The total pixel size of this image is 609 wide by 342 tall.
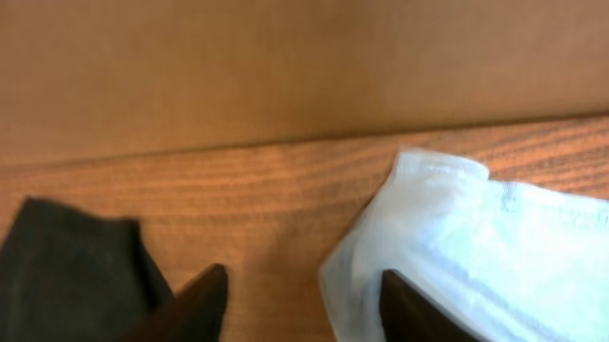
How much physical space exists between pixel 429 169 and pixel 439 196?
18mm

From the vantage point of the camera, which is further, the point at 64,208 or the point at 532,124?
the point at 64,208

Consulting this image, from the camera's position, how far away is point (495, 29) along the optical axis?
0.386 ft

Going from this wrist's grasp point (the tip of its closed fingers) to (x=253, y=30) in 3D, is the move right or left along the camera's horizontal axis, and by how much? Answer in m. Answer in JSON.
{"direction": "left", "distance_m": 0.019}

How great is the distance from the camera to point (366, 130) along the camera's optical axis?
7.56 inches

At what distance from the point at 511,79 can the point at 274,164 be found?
13.8 centimetres

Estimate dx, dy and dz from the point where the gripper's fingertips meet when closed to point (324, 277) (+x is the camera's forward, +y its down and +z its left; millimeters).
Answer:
(77, 25, -12)

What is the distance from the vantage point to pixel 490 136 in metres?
0.176

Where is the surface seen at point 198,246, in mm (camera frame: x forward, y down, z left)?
(199, 48, 69)

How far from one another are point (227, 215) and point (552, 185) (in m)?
0.185

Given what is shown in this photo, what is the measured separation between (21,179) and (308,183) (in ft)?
0.835

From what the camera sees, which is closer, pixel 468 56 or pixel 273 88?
pixel 468 56

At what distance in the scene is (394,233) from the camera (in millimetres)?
165

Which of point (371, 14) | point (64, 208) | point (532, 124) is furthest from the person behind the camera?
point (64, 208)

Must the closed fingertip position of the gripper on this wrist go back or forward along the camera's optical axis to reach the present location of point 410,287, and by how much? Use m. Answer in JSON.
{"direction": "back", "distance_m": 0.018}

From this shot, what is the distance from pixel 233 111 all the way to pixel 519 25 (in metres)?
0.137

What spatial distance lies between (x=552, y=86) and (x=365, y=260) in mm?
126

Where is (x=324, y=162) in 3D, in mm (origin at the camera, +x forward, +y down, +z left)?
(196, -6, -12)

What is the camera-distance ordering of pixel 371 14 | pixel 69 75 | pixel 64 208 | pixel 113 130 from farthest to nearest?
pixel 64 208, pixel 113 130, pixel 69 75, pixel 371 14

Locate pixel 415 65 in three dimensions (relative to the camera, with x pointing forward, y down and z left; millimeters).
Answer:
(137, -48, -49)

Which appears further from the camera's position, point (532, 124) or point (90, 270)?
point (90, 270)

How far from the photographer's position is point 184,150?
22.3 centimetres

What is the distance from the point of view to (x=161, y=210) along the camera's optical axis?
21.5cm

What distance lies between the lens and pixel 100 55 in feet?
0.441

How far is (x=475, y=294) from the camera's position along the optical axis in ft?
0.482

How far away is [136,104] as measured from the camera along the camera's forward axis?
170mm

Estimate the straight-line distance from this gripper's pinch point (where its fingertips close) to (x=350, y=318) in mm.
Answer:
80
